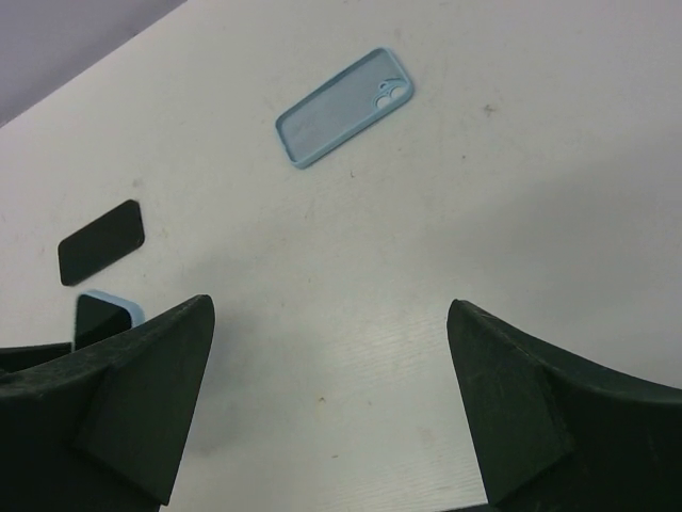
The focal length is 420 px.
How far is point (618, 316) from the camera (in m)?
0.313
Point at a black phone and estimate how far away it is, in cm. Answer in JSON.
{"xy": [114, 235], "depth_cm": 55.0}
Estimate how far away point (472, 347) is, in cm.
12.3
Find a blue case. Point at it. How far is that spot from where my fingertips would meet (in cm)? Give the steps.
Where the fingertips would meet: pixel (330, 307), depth ≈ 14.9 cm
Blue case: pixel (375, 85), depth ≈ 44.5 cm
Ahead = object depth - fingertip depth = 44.5 - 14.9 = 29.6 cm
Right of the fingertips ≈ 4.2 cm
Down from the fingertips ≈ -19.8 cm
Total distance = sqrt(ahead^2 + right^2 + down^2) = sqrt(29.6^2 + 4.2^2 + (-19.8)^2) = 35.9 cm
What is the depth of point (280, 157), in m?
0.474
